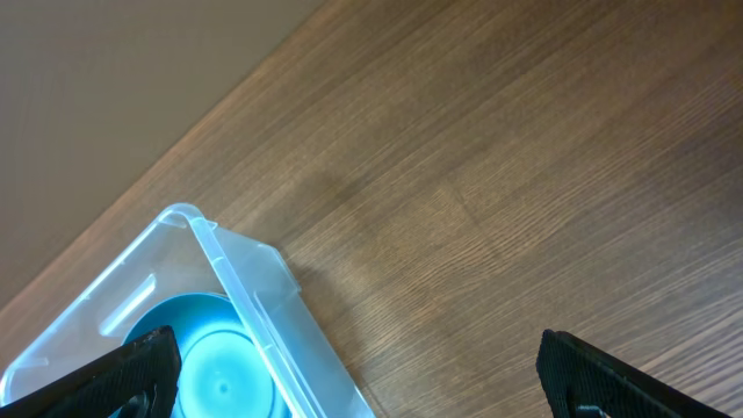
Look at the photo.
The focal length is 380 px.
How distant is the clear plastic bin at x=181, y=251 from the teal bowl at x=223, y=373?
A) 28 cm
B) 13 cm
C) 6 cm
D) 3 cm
B
